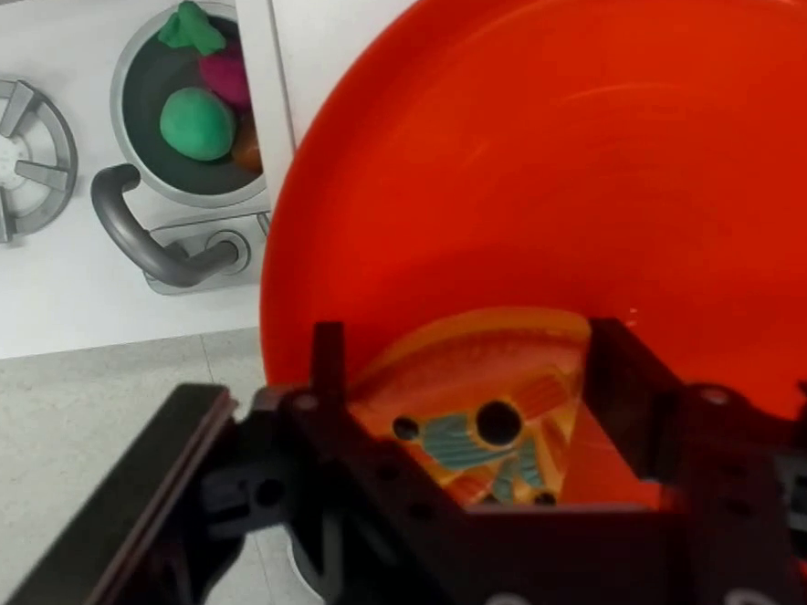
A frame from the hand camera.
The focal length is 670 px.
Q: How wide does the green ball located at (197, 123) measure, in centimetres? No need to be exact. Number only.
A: 7
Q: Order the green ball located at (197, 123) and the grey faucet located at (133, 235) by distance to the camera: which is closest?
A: grey faucet
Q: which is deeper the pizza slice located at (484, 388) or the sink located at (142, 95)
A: sink
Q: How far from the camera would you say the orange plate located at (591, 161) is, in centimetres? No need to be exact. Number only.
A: 17
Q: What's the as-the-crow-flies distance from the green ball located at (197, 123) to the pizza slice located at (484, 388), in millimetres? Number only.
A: 469
